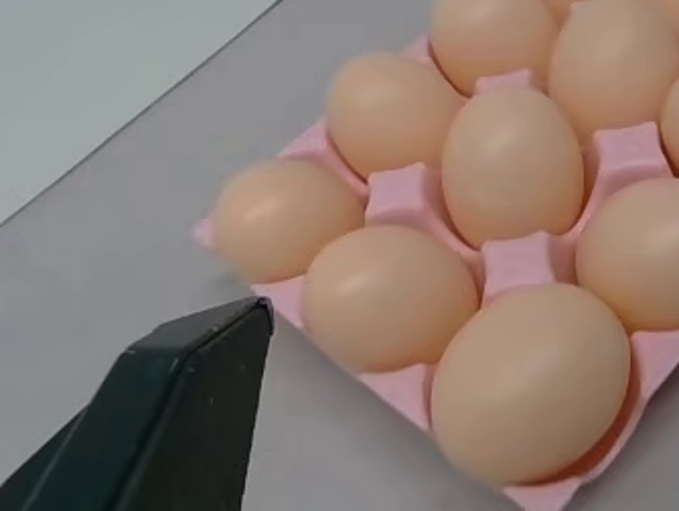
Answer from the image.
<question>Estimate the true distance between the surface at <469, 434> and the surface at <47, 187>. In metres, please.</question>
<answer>0.219 m</answer>
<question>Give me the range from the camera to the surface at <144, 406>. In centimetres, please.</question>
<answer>7.3 cm</answer>
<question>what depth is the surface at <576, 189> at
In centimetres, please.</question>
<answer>21.0 cm</answer>
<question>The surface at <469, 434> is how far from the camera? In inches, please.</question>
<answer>6.7 in</answer>
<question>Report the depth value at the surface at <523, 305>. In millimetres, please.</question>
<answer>179 mm</answer>
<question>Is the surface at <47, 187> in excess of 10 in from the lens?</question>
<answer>yes</answer>
